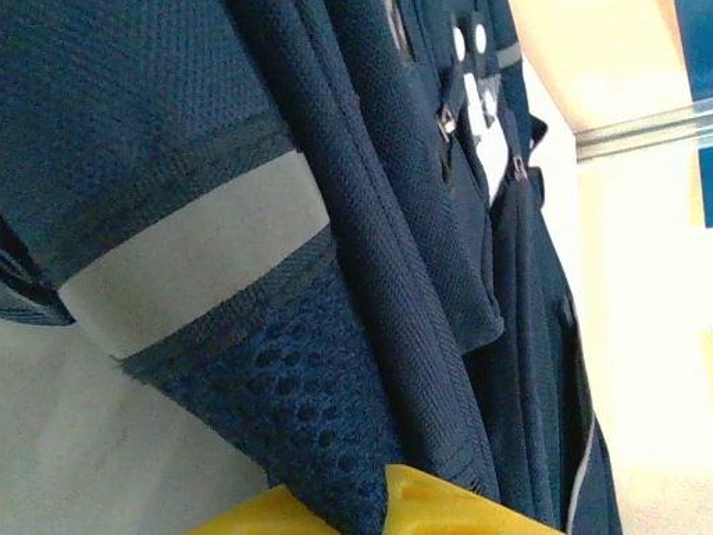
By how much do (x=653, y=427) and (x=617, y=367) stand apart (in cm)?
7.5

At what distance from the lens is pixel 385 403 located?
8.8cm

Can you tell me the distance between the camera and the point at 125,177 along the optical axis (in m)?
0.058

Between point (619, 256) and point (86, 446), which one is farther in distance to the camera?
point (619, 256)

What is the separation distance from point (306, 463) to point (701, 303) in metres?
0.660

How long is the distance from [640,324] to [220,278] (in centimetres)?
66.6

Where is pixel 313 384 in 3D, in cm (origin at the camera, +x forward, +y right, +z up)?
(6.8, -0.5, -1.5)

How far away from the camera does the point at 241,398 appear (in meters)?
0.065

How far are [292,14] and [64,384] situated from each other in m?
0.113

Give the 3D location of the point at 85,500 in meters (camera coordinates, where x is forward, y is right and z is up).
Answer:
(0.140, -0.071, -0.061)

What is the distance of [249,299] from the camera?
0.065m

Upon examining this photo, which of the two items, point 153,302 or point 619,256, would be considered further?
point 619,256

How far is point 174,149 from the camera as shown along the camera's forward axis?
6.0 cm

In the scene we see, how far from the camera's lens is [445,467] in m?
0.094

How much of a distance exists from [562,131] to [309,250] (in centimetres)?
62.4

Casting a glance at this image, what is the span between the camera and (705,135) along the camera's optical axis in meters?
0.626

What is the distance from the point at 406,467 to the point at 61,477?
0.099 metres

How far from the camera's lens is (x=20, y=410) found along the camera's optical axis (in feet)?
0.429

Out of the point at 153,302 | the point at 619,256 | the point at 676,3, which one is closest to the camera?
the point at 153,302

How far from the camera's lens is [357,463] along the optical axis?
7.0cm

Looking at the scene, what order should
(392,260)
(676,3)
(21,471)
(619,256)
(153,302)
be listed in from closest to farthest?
(153,302) → (392,260) → (21,471) → (676,3) → (619,256)

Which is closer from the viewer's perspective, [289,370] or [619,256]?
[289,370]

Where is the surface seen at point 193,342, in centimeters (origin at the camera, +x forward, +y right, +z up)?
(6.2, -1.9, -0.9)
